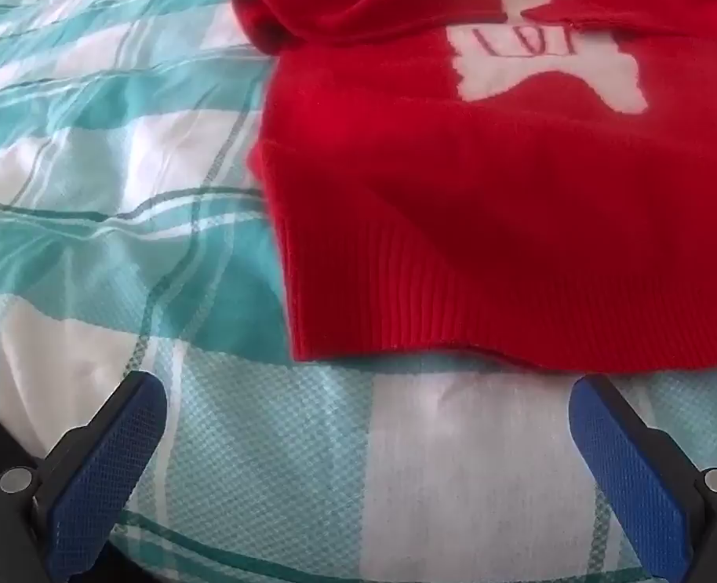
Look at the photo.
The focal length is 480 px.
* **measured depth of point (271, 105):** 265 mm
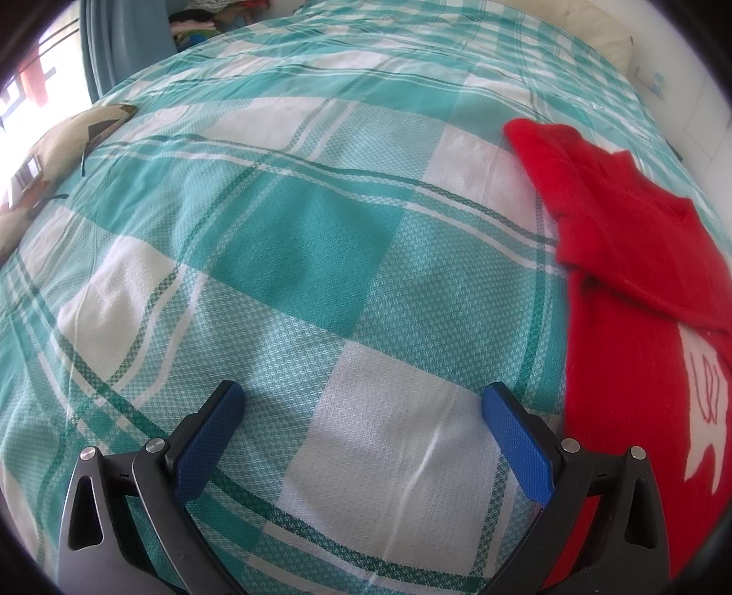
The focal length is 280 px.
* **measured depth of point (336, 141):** 159 mm
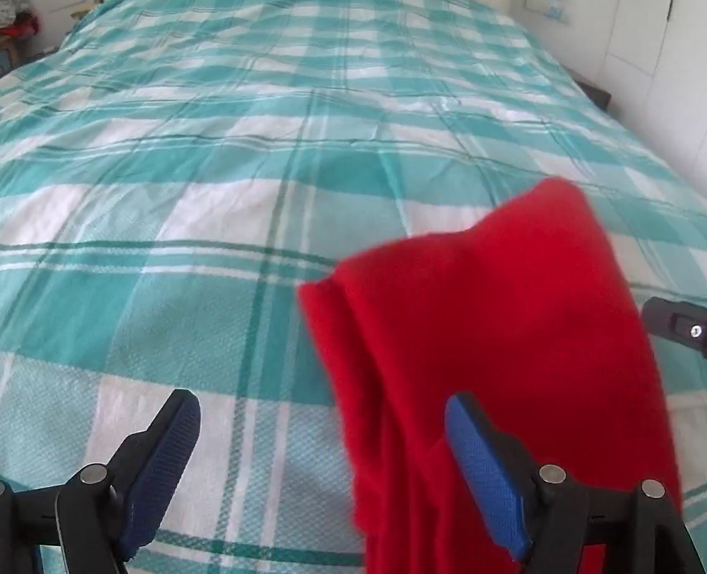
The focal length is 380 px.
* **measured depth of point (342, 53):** 727 mm
